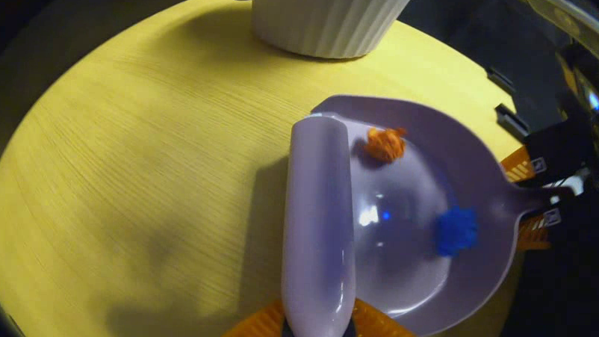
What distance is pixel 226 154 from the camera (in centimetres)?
18.2

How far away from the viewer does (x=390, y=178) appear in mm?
182

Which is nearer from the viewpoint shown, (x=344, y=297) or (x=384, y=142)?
(x=344, y=297)

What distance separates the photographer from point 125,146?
0.17m

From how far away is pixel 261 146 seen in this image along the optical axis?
0.19 meters

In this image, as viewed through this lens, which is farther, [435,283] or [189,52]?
[189,52]

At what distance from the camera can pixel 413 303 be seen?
0.14m

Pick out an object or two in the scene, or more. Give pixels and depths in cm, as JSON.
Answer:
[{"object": "pale lilac broom", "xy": [318, 217], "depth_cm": 11.2}]

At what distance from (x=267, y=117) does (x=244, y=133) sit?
0.085 ft

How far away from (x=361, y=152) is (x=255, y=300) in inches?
5.92

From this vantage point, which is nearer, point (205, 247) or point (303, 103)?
point (205, 247)

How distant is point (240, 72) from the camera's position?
0.22m

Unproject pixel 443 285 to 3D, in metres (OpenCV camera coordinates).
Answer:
(0.117, 0.106, 0.146)

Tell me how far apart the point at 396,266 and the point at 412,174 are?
8.7cm

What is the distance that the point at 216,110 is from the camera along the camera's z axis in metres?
0.20

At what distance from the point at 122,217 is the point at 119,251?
0.03 m

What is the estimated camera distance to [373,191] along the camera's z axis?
0.587 feet

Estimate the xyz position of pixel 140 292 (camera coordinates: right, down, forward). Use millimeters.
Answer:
(-120, 98, 124)
